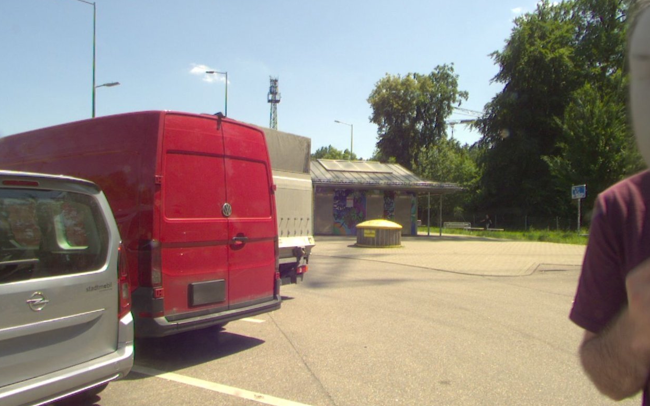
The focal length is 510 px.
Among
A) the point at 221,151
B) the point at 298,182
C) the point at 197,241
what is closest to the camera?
the point at 197,241

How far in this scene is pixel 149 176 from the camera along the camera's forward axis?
4.92 metres

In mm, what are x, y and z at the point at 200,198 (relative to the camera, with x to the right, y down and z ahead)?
(-1275, -51, 5242)

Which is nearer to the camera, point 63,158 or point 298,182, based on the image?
point 63,158

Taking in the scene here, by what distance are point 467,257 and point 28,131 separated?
14.6m

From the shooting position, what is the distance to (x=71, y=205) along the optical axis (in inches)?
145

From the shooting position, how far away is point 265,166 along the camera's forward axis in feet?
20.1

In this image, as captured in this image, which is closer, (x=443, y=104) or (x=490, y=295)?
(x=490, y=295)

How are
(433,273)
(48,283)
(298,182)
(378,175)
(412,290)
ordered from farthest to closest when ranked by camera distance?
(378,175)
(433,273)
(412,290)
(298,182)
(48,283)

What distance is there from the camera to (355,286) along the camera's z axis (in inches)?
437

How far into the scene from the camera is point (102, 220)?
389 cm

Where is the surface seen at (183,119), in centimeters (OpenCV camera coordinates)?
(-142, -81, 516)

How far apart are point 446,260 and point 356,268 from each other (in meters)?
3.65

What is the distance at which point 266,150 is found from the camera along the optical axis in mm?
6161

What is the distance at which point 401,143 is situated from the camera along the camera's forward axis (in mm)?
67268

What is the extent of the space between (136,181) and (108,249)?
1.35 m

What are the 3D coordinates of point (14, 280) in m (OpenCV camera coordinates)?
(-1.92, 0.46, 3.13)

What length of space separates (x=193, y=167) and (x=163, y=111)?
23.9 inches

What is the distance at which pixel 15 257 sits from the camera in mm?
3135

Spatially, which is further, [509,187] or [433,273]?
[509,187]

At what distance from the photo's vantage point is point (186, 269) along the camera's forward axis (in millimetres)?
5046

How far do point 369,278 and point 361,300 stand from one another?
3.37 m

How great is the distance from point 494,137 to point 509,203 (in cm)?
697
